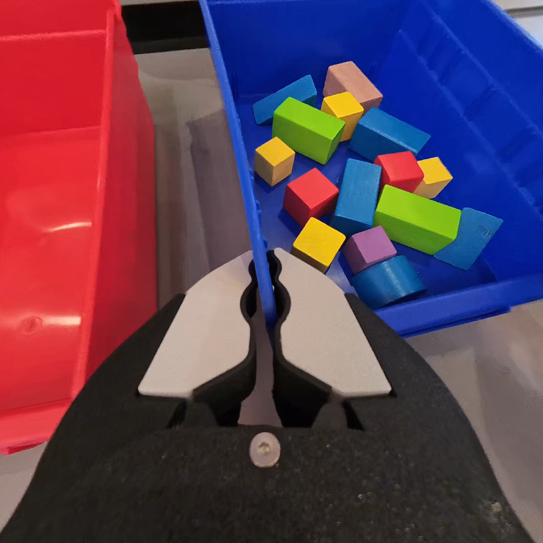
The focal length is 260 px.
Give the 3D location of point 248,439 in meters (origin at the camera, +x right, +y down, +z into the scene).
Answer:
(-0.005, 0.033, 0.050)

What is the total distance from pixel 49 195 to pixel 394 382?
307mm

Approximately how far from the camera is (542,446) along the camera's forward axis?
0.570ft

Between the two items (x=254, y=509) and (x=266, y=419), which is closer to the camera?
(x=254, y=509)

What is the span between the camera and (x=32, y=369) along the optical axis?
7.09 inches

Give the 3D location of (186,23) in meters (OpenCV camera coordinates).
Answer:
(-0.116, -0.337, 0.348)

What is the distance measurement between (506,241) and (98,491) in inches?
10.59

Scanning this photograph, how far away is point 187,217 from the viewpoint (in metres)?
0.234

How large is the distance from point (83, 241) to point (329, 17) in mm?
301

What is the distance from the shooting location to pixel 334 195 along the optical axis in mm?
203

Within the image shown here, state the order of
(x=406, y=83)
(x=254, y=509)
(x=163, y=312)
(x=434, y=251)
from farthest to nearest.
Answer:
(x=406, y=83) > (x=434, y=251) > (x=163, y=312) > (x=254, y=509)

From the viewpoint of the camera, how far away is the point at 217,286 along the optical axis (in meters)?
0.099

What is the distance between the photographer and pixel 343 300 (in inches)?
3.63

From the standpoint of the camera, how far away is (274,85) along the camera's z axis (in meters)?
0.280

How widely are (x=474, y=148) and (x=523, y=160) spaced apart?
0.038m

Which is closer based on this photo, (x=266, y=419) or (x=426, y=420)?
(x=426, y=420)

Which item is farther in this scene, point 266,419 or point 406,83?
point 406,83

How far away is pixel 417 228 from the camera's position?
0.642 feet

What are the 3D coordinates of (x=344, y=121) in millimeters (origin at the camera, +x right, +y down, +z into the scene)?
(65, -135, 232)

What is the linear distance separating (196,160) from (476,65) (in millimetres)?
245

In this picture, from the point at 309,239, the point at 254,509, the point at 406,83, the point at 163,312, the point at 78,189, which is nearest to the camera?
the point at 254,509

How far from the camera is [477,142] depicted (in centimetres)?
20.8
